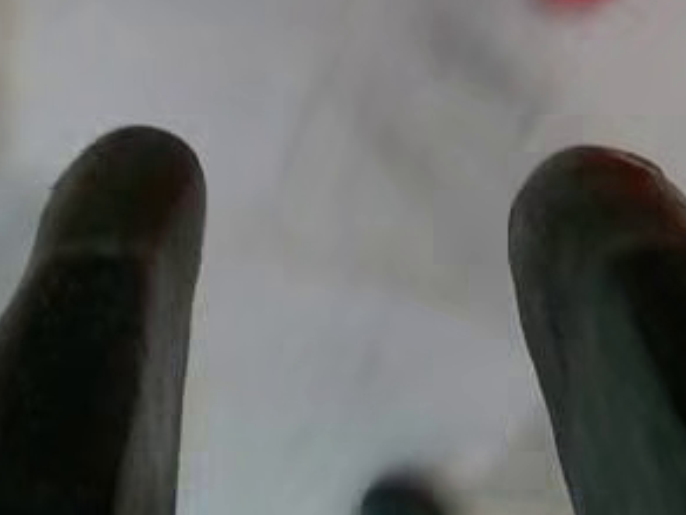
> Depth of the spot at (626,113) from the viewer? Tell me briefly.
63.5 cm from the camera.
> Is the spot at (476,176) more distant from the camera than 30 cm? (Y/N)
Y
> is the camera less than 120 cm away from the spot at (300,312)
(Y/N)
Y
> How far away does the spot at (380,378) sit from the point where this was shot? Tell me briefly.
62.6 cm from the camera.
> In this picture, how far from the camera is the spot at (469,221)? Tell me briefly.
Close to 62.9 cm.
